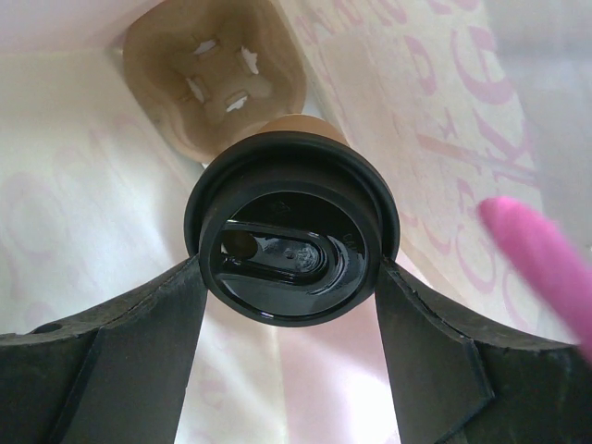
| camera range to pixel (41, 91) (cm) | 24 |
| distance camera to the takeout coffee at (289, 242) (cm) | 14 |
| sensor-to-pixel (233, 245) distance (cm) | 14 |
